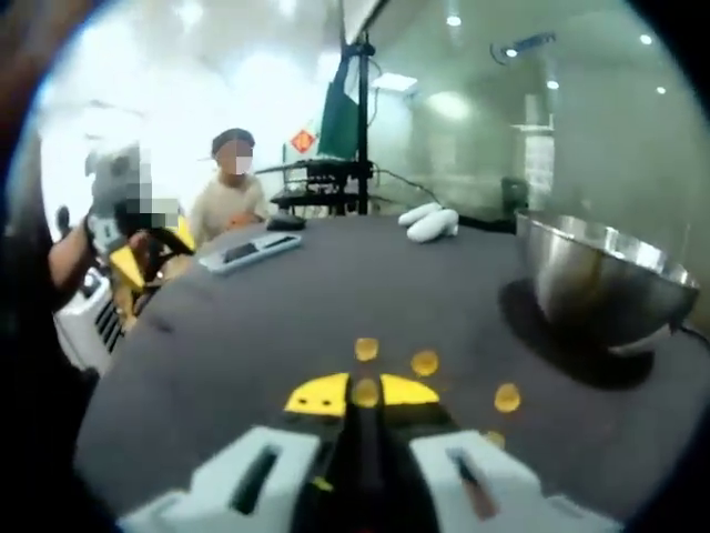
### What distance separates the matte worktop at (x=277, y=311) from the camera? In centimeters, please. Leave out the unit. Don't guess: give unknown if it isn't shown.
19.3

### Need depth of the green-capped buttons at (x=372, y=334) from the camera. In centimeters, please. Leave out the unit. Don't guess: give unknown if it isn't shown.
unknown

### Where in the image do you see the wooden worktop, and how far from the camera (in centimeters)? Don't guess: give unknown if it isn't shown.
unknown

